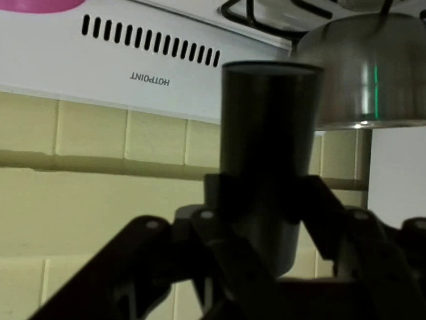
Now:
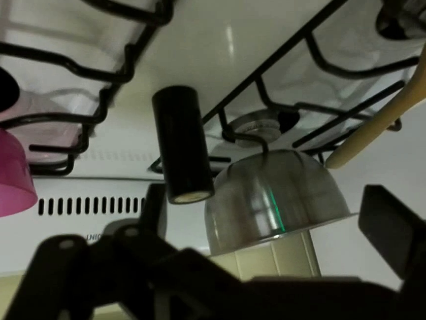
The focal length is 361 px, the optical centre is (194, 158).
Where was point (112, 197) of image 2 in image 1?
[167, 35]
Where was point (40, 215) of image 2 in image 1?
[83, 34]
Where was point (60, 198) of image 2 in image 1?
[109, 20]
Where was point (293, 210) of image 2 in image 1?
[398, 96]
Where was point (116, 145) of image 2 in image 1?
out of view
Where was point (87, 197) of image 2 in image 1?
[139, 27]
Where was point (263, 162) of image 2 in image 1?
[378, 27]
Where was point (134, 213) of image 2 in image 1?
[189, 61]
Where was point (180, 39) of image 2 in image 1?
out of view
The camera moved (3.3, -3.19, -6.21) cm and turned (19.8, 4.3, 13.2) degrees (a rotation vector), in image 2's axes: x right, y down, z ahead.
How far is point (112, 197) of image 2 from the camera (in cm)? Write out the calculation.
Match in image 1: (167, 35)
Lens distortion: small
Without the rotation = (167, 35) rotated by (-19.8, -4.3, -13.2) degrees = (129, 175)
Parallax in y = 175 - 197 = -22 px
Pixels from centre = 175 - 158 = 17 px
Depth = (focal length * move down - pixels from centre * move ahead) / parallax = (361 * (-3.19) - 17 * (-6.21)) / (-22) = (-1151.59 - (-105.57)) / (-22) = -1046.02 / (-22) = 47.5 cm
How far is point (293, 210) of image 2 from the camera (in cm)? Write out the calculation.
Match in image 1: (398, 96)
Lens distortion: small
Without the rotation = (398, 96) rotated by (-19.8, -4.3, -13.2) degrees = (356, 181)
Parallax in x = 356 - 293 = 63 px
Pixels from centre = 356 - 194 = 162 px
Depth = (focal length * move right - pixels from centre * move ahead) / parallax = (361 * 3.3 - 162 * (-6.21)) / 63 = (1191.3 - (-1006.02)) / 63 = 2197.32 / 63 = 34.9 cm
